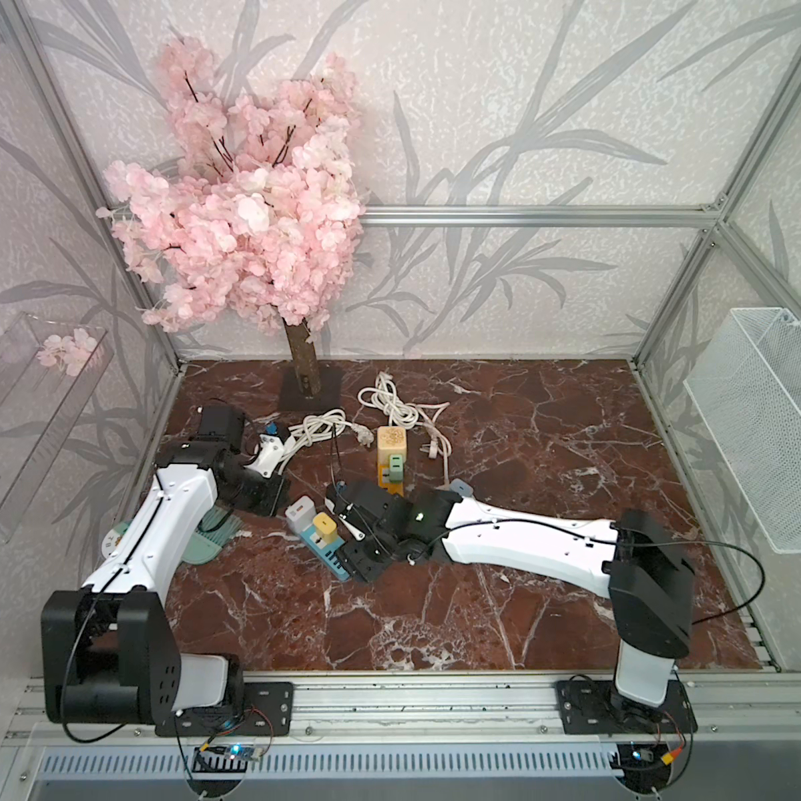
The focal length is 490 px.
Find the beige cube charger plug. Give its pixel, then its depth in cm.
(392, 439), 97.1 cm
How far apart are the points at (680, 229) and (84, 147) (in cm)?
114.5
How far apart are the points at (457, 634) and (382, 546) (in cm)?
31.9
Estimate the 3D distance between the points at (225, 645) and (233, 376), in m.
0.614
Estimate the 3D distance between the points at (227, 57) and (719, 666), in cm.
125.2
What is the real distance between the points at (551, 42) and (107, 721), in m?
1.028
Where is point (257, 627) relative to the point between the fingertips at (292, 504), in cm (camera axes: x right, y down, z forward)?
-5.8, 20.7, -0.8
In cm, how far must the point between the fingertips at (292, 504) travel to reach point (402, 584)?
24.4
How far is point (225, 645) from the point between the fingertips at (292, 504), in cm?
25.4
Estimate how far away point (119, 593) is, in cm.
43.2
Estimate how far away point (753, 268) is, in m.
0.865
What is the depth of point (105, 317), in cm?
99.1
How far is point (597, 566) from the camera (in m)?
0.465
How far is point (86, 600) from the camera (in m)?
0.425
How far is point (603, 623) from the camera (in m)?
0.837
